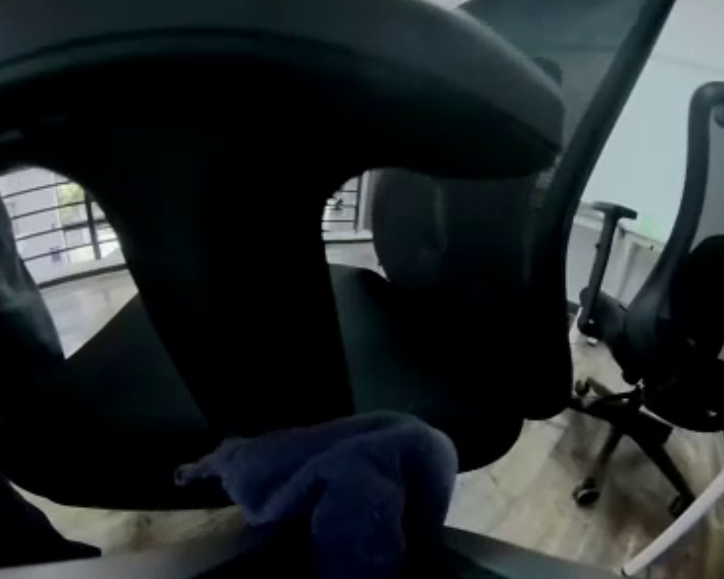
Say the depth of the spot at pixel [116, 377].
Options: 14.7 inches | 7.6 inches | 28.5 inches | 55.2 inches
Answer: 7.6 inches
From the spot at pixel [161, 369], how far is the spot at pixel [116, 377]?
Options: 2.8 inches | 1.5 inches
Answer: 1.5 inches
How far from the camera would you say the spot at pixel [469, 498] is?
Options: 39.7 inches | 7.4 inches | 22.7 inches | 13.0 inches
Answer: 22.7 inches
